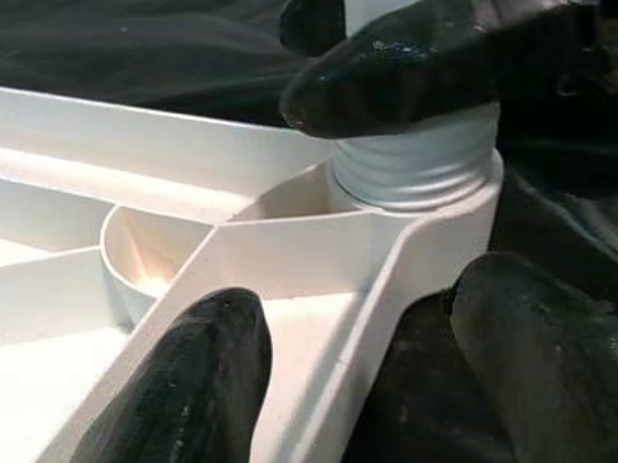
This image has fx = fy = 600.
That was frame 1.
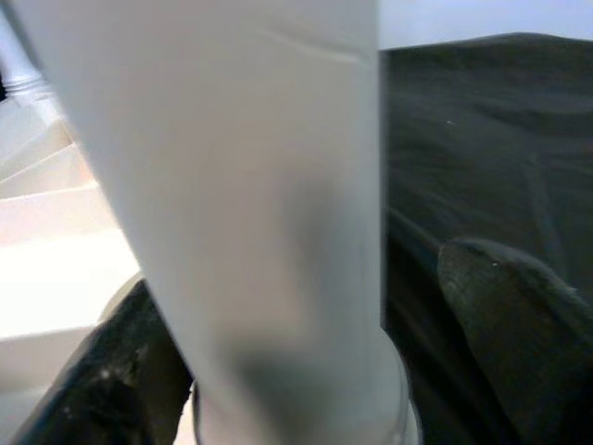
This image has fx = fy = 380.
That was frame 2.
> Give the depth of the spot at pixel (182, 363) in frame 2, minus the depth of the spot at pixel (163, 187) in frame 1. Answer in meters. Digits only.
-0.16
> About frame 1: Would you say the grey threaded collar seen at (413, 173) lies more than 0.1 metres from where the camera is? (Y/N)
Y.
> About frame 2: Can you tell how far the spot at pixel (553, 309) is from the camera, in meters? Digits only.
0.06
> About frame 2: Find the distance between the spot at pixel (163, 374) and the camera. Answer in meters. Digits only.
0.07
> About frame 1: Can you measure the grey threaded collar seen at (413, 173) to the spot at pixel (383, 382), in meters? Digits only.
0.06
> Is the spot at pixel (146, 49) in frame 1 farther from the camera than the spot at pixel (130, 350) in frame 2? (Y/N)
Y.
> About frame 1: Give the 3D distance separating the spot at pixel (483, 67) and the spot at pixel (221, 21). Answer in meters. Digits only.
0.24
